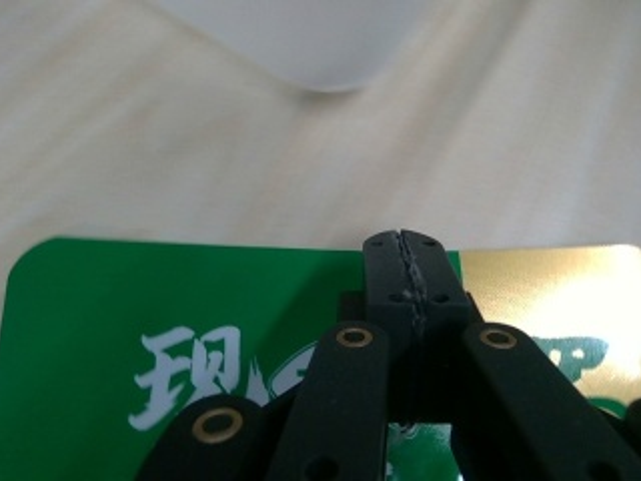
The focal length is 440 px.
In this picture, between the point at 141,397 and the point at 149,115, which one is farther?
the point at 149,115

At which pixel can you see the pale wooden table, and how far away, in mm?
[577, 129], 135 mm

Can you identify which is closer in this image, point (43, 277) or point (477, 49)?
point (43, 277)

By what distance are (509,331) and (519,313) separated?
48mm

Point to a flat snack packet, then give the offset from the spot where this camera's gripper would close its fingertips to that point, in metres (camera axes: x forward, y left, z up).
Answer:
(185, 331), offset (-0.006, 0.052, -0.014)

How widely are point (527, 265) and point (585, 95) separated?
0.228 feet

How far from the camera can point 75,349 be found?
0.337ft

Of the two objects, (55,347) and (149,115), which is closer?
(55,347)

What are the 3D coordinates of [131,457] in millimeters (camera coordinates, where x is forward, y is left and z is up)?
(97, 40, -47)

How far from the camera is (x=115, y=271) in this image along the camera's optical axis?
0.109 metres

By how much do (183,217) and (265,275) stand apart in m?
0.026

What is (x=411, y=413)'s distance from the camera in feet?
0.256

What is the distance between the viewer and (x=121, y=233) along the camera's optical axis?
0.369 feet

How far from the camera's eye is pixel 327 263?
11.4cm

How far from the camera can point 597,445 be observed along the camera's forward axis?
4.7 cm

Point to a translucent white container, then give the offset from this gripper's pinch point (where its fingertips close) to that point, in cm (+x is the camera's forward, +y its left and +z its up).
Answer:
(317, 39), offset (2.4, 2.1, 7.1)

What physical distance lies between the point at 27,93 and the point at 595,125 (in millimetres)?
170

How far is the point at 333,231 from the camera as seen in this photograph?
117 mm

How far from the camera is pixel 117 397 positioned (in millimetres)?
100

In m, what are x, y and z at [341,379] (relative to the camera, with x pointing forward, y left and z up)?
(0.061, -0.003, -0.020)
